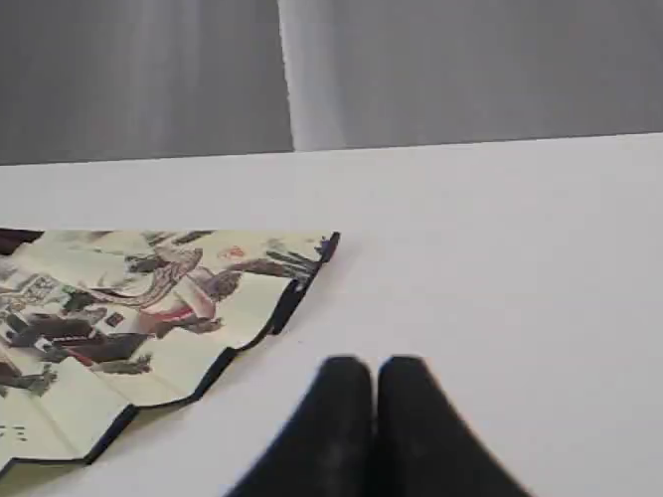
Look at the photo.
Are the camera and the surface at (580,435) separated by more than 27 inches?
no
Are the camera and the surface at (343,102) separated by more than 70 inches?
no
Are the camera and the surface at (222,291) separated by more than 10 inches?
yes
